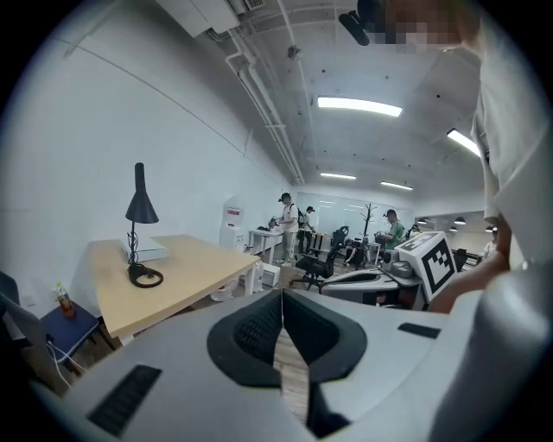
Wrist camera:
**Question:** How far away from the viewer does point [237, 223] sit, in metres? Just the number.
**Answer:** 1.965

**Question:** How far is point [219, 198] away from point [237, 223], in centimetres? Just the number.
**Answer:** 45.2

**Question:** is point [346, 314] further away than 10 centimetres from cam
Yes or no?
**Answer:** no

